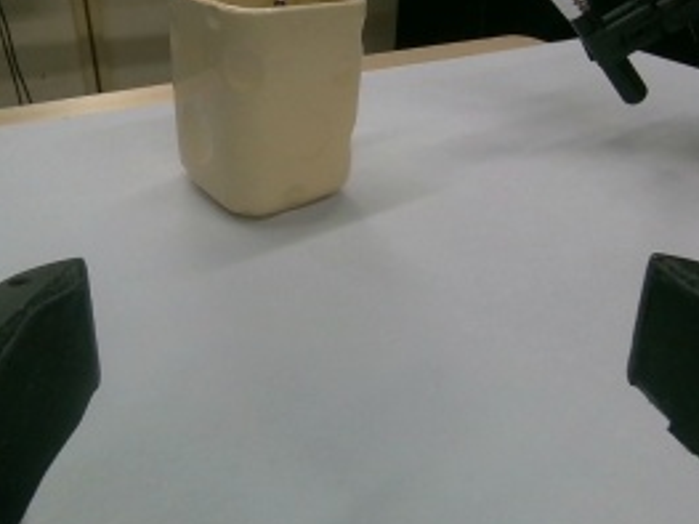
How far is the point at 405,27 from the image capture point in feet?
4.876

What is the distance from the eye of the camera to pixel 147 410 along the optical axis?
20.1 cm

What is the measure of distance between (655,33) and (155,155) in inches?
12.85

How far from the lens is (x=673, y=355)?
8.7 centimetres

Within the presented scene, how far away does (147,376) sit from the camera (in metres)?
0.214

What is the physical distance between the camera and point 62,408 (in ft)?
0.253

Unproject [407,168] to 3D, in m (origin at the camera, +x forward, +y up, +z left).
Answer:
(0.376, 0.060, -0.037)

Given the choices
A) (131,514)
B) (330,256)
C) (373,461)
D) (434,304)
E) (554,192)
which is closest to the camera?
(131,514)

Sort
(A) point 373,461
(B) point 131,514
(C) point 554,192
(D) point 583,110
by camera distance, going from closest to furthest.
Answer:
1. (B) point 131,514
2. (A) point 373,461
3. (C) point 554,192
4. (D) point 583,110

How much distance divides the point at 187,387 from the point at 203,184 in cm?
13.5

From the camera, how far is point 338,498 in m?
0.183

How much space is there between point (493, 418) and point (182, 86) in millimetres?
216

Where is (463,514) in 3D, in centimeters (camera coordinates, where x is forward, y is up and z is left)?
(18.3, -7.8, -3.5)

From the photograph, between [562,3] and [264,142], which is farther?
[562,3]

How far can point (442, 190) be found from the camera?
0.355 m

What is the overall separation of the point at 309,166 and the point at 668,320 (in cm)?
23.5

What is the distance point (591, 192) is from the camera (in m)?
0.369

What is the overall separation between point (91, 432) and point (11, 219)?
155mm

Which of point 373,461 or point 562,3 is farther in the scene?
point 562,3

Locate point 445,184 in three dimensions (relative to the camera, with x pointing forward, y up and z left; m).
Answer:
(0.362, 0.048, -0.059)

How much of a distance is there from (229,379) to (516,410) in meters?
0.107

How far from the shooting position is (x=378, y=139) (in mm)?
408

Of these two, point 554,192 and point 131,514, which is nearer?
point 131,514
